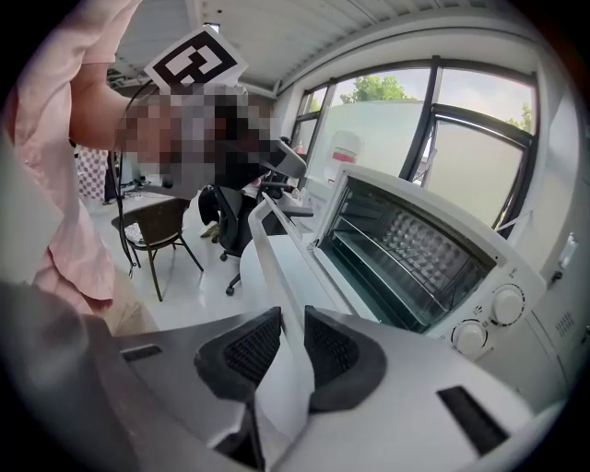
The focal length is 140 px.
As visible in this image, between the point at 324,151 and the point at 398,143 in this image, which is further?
the point at 324,151

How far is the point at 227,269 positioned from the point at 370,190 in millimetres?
1151

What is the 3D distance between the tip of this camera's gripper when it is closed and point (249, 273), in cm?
25.4

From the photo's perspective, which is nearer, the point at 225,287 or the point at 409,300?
the point at 409,300

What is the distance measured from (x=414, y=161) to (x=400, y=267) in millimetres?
1101

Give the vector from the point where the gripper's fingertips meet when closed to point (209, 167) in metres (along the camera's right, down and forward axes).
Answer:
(-0.077, -0.124, 0.011)

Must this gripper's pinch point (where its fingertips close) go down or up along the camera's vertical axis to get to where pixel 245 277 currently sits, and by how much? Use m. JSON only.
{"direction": "down", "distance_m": 0.044}

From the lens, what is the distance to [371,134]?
1.178 metres

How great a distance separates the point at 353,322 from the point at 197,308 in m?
1.056

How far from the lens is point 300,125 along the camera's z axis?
2395 millimetres

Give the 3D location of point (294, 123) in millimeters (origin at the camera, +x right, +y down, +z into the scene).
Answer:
(5, -2403, 2434)

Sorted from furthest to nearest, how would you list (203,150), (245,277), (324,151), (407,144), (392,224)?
(324,151)
(407,144)
(392,224)
(245,277)
(203,150)

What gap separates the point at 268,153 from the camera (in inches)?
4.96

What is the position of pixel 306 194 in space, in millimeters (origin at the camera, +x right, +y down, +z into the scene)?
(112, -403, 1247)

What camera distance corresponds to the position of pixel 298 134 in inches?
97.32

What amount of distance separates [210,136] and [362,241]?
446mm

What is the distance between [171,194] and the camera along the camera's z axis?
112 millimetres

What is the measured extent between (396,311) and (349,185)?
0.992 feet

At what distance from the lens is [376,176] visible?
22.2cm

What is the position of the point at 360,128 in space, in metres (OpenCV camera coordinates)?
(0.774, -1.283, 1.282)

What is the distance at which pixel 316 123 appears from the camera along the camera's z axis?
1.866 metres

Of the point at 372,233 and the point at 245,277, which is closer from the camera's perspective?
the point at 245,277

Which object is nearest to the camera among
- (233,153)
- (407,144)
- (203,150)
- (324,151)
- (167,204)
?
(203,150)

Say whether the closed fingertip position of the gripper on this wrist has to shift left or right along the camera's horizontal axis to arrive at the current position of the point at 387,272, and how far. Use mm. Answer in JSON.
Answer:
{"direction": "right", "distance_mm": 230}

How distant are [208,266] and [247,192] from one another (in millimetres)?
747

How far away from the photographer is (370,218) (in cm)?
41.3

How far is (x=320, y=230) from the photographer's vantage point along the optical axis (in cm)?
37.5
